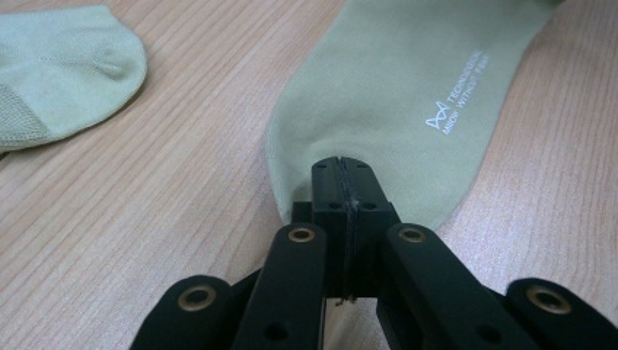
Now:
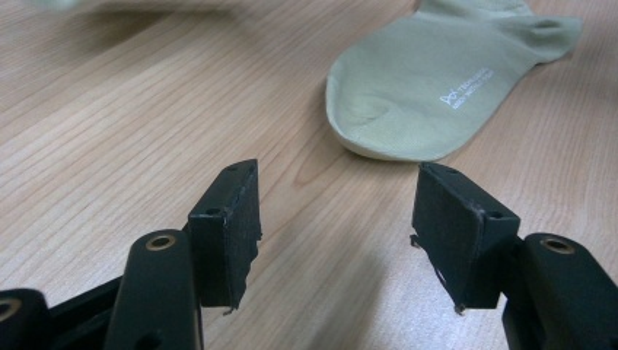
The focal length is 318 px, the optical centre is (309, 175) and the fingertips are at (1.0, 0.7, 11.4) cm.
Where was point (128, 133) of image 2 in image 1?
[15, 236]
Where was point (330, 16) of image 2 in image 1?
[270, 23]
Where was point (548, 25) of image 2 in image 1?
out of view
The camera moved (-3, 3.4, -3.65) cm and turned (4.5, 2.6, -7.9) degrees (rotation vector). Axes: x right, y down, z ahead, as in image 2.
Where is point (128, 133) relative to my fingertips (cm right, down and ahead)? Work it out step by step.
Same point in image 1: (15, 236)
Lens distortion: small
With the camera's turn undone = (15, 236) rotated by (-4.5, -2.6, 7.9) degrees = (-25, 221)
Shift in x = -25 - 128 = -153 px
Pixels from centre = -25 - 309 = -334 px
Depth = (focal length * move right - pixels from centre * move ahead) / shift = (318 * (-3) - (-334) * (-3.65)) / (-153) = (-954 - 1219.1) / (-153) = -2173.1 / (-153) = 14.2 cm
Right of the camera = (x - centre x) * depth / focal length = (128 - 309) * 14.2 / 318 = -8.1 cm
Down from the camera = (y - centre y) * depth / focal length = (133 - 175) * 14.2 / 318 = -1.9 cm
From the fingertips = (right, down, depth) - fingertips = (-8.1, -1.9, 14.2) - (1.0, 0.7, 11.4) = (-9.1, -2.6, 2.8) cm
Between the fingers? no
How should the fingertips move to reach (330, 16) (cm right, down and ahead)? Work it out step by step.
Same point in image 1: (270, 23)
Lens distortion: small
With the camera's turn undone = (270, 23) rotated by (-4.5, -2.6, 7.9) degrees = (276, 47)
Shift in x = 276 - 330 = -54 px
Pixels from centre = 276 - 309 = -33 px
Depth = (focal length * move right - pixels from centre * move ahead) / shift = (318 * (-3) - (-33) * (-3.65)) / (-54) = (-954 - 120.45) / (-54) = -1074.45 / (-54) = 19.9 cm
Right of the camera = (x - centre x) * depth / focal length = (330 - 309) * 19.9 / 318 = 1.3 cm
Down from the camera = (y - centre y) * depth / focal length = (16 - 175) * 19.9 / 318 = -9.9 cm
From the fingertips = (right, down, depth) - fingertips = (1.3, -9.9, 19.9) - (1.0, 0.7, 11.4) = (0.3, -10.6, 8.5) cm
Between the fingers? no
